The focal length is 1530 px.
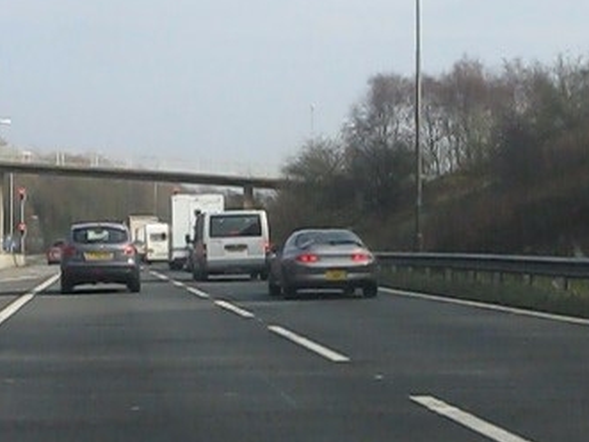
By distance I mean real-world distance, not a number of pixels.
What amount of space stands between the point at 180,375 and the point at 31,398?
2.10 metres

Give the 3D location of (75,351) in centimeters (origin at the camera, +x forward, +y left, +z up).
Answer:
(1788, 254, -152)

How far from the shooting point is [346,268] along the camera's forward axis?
29776 mm

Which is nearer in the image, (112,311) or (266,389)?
(266,389)

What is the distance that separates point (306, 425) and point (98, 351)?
7.14m

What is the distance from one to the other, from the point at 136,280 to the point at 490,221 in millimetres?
30373

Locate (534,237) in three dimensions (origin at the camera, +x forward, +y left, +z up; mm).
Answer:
(62882, -9837, -691)

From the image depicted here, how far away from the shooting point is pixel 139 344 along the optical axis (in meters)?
18.8

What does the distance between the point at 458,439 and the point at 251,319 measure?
44.2 ft

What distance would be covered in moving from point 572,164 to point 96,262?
119 ft

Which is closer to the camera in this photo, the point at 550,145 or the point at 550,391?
the point at 550,391

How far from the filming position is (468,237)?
204 ft

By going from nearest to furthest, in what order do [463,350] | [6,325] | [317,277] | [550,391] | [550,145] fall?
[550,391] < [463,350] < [6,325] < [317,277] < [550,145]

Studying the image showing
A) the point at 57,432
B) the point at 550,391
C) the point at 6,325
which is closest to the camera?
the point at 57,432

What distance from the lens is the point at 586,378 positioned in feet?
45.5

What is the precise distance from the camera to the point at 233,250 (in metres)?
46.2

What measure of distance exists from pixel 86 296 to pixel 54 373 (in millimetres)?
19732

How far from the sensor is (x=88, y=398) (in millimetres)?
13047

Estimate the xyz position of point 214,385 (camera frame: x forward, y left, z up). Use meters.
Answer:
(13.84, 0.72, -1.48)

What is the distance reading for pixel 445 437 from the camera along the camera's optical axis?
10377 millimetres

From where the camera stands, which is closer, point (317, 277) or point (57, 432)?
point (57, 432)

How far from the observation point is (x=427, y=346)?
17.7 m

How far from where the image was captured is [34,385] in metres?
14.1
